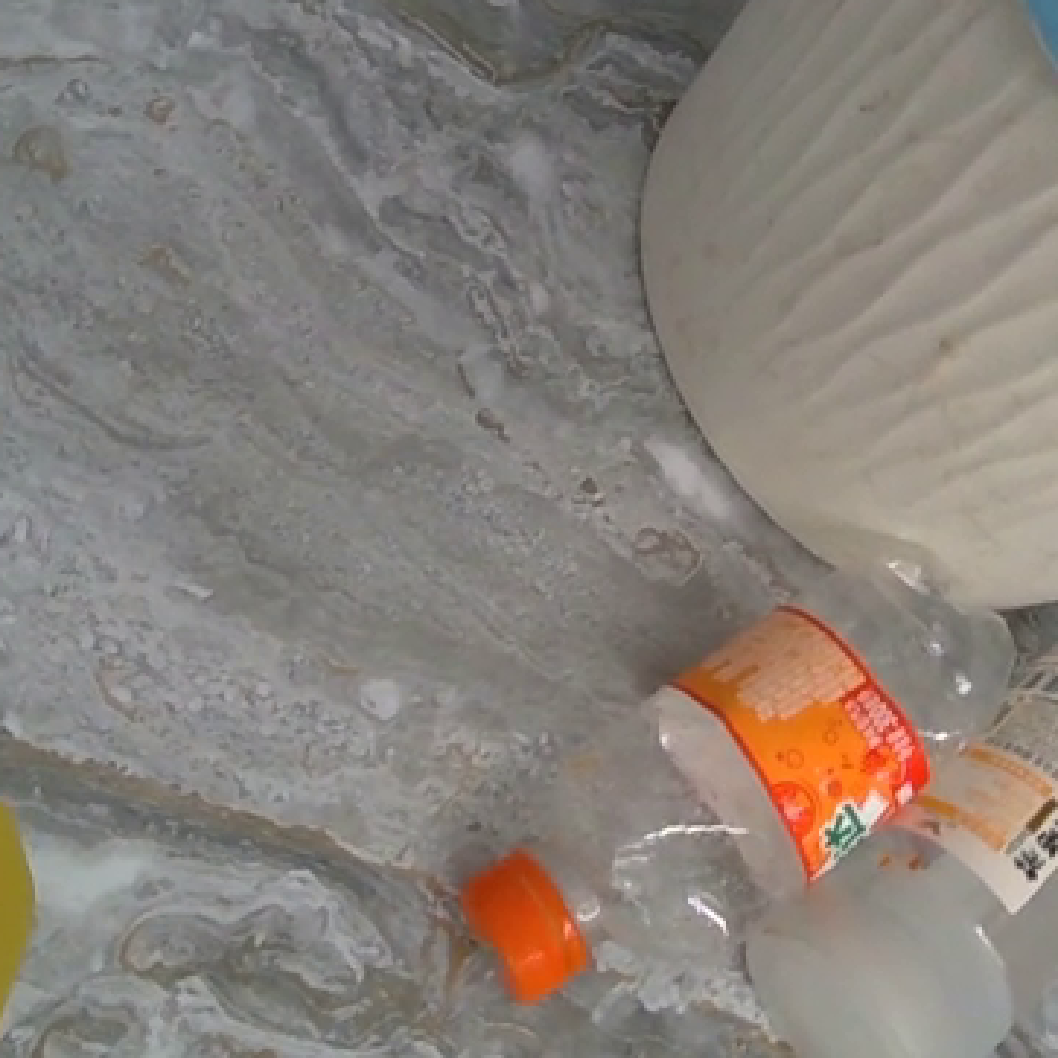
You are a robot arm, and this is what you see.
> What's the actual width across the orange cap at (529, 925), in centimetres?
1.9 cm
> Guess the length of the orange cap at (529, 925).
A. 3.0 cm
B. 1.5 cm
A. 3.0 cm
